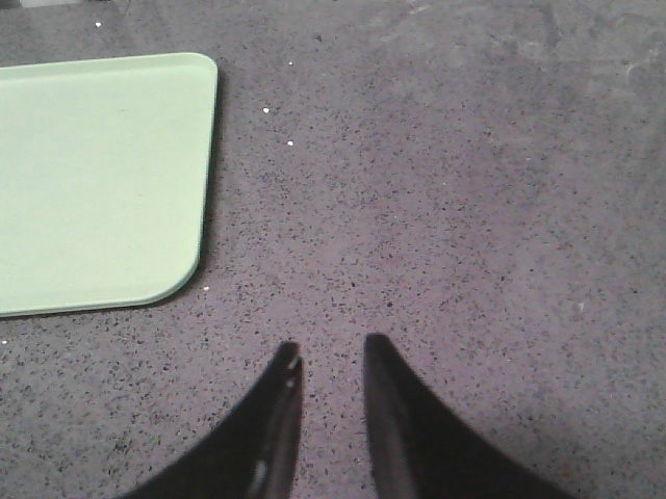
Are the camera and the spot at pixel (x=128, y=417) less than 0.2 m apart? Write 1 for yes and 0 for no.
0
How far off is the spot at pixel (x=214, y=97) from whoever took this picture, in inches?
Looks like 17.1 in.
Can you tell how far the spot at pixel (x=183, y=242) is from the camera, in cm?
The camera is 35.1 cm from the spot at pixel (x=183, y=242).
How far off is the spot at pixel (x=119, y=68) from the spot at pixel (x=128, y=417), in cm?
The distance is about 33.0 cm.
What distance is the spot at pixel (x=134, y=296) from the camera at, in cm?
It's 32.3 cm away.
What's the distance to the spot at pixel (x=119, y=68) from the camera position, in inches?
Roughly 18.7 in.
